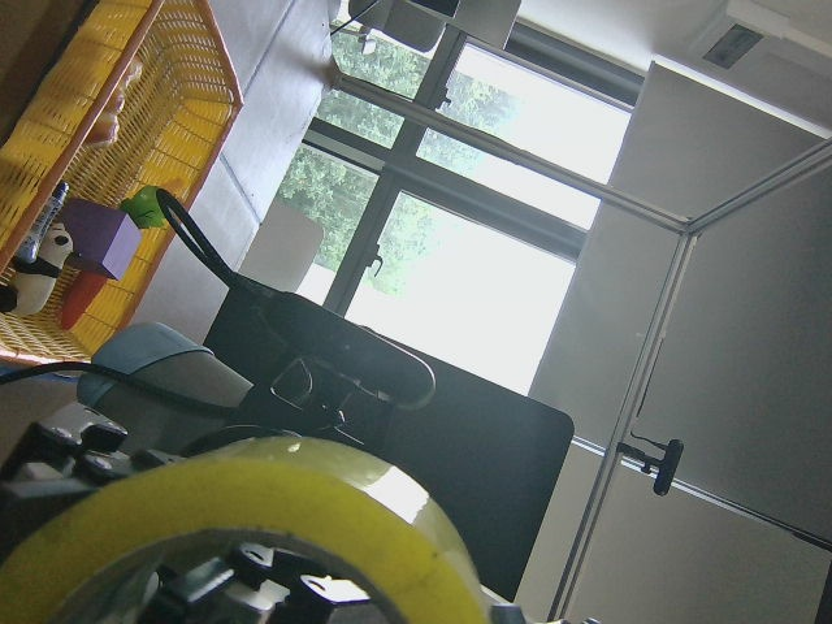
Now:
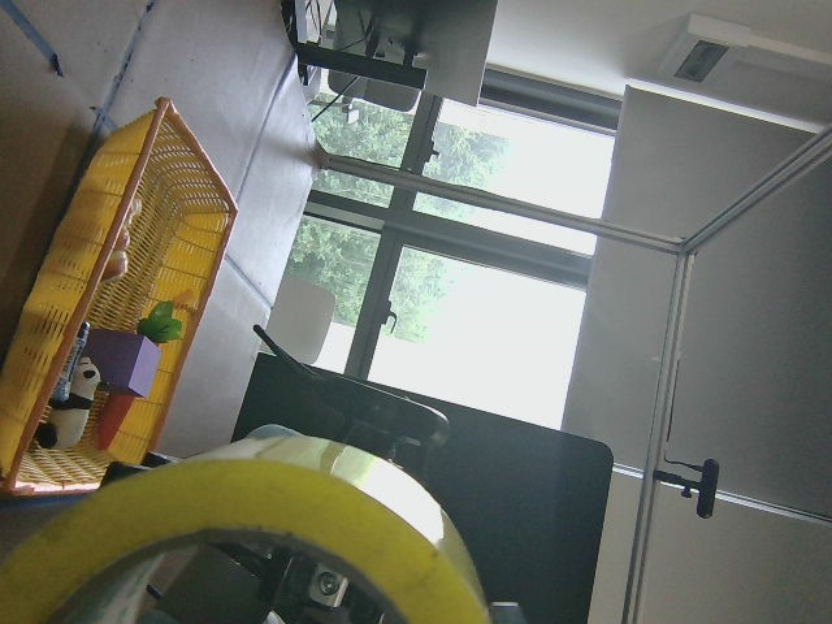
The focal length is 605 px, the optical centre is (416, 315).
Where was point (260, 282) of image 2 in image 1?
[253, 194]
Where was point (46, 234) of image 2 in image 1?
[32, 79]
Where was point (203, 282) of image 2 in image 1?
[195, 174]
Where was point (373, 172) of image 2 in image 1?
[386, 100]
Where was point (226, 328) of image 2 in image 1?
[211, 233]
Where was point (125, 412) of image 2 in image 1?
[94, 293]
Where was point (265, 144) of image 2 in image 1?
[279, 46]
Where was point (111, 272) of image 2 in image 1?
[99, 134]
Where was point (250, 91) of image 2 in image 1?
out of view
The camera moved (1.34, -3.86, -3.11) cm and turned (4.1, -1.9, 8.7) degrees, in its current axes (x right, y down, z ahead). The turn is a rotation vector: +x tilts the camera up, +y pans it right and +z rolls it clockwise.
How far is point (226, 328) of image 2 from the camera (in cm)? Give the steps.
In image 1: (211, 233)
Lens distortion: small
Without the rotation = (211, 233) rotated by (-4.1, 1.9, -8.7) degrees = (227, 307)
Disparity in y = 307 − 328 = -21 px
Pixels from centre = 307 − 315 = -8 px
Depth = (focal length × move down − pixels from centre × move ahead) / disparity = (605 × (-3.86) − (-8) × (-3.11)) / (-21) = (-2335.3 − 24.88) / (-21) = -2360.18 / (-21) = 112.4 cm
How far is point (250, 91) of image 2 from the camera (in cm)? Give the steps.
In image 1: out of view, so can't triangulate
Depth ≈ 97.1 cm
